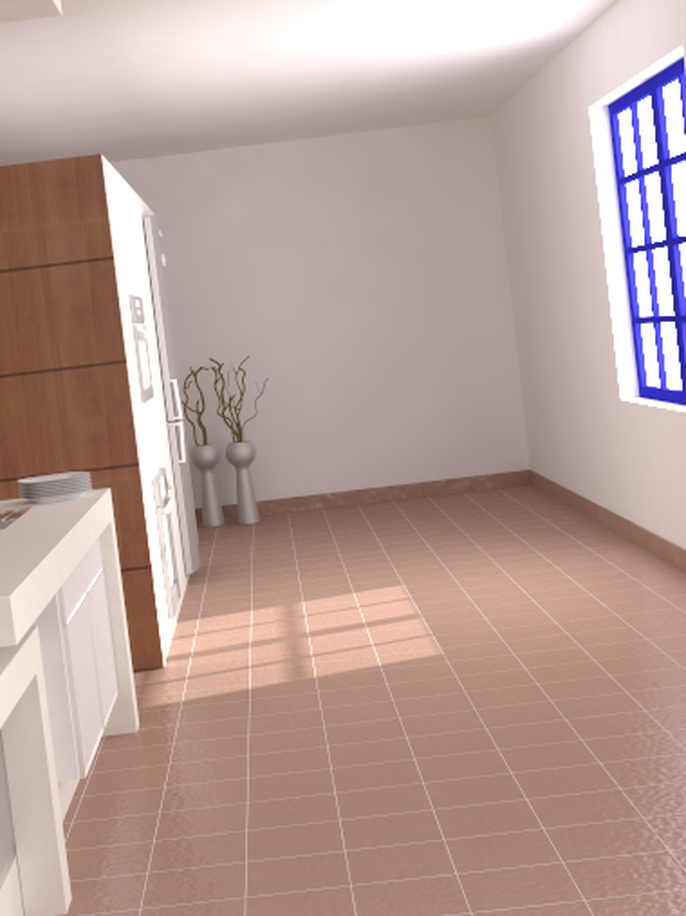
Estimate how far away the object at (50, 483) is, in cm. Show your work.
Edges: (18, 490), (91, 481)
Actual span ≈ 23.5 cm
Apparent span = √((91 − 18)² + (490 − 481)²) = 74 px
Focal length ≈ 1600 px
Distance from the camera = focal length × actual span ÷ apparent span = 1600 × 23.5 ÷ 74 = 508.1 cm
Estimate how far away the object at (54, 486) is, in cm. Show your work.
Edges: (19, 491), (91, 482)
Actual span ≈ 23.4 cm
Apparent span = √((91 − 19)² + (491 − 482)²) = 73 px
Distance from the camera = focal length × actual span ÷ apparent span = 1600 × 23.4 ÷ 73 = 512.9 cm
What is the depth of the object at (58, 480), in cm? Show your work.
Edges: (18, 483), (90, 479)
Actual span ≈ 23.2 cm
Apparent span = √((90 − 18)² + (483 − 479)²) = 72 px
Distance from the camera = focal length × actual span ÷ apparent span = 1600 × 23.2 ÷ 72 = 515.6 cm
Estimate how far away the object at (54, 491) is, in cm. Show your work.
Edges: (20, 491), (89, 490)
Actual span ≈ 22.1 cm
Apparent span = √((89 − 20)² + (491 − 490)²) = 69 px
Distance from the camera = focal length × actual span ÷ apparent span = 1600 × 22.1 ÷ 69 = 512.5 cm
